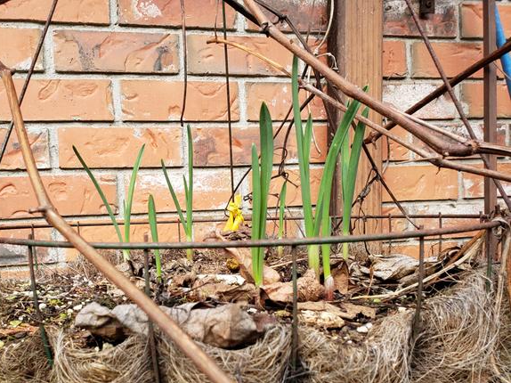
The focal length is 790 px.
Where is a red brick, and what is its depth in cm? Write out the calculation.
Position in the image: (141, 230)
Endpoints: (67, 249), (223, 223)
Size in pixels = √((223 - 67)² + (249 - 223)²) = 158 px
Real size ≈ 20.5 cm
Depth = focal length × real size / size in pixels = 790 × 20.5 / 158 = 102.5 cm
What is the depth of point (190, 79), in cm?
102.3
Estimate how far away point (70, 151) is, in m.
0.985
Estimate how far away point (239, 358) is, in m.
0.451
